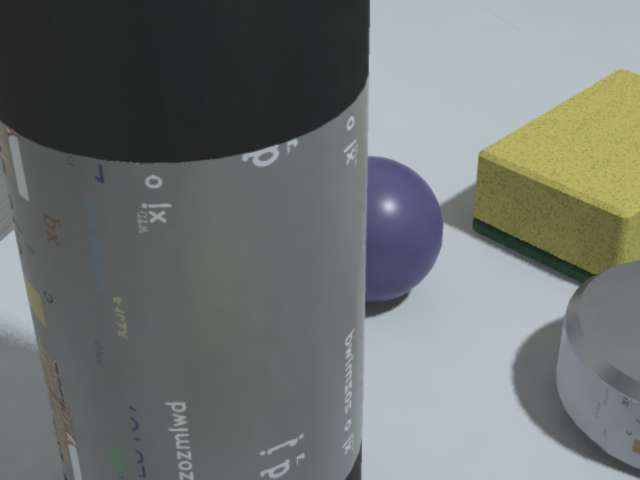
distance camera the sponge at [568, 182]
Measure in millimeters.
430
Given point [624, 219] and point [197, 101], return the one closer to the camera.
point [197, 101]
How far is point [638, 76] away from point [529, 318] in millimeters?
151
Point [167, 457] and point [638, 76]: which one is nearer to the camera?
point [167, 457]
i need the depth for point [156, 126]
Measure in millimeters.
213
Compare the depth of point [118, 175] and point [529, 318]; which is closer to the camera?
point [118, 175]
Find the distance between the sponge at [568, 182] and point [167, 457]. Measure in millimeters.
226
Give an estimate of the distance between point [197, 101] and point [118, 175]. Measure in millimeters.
24
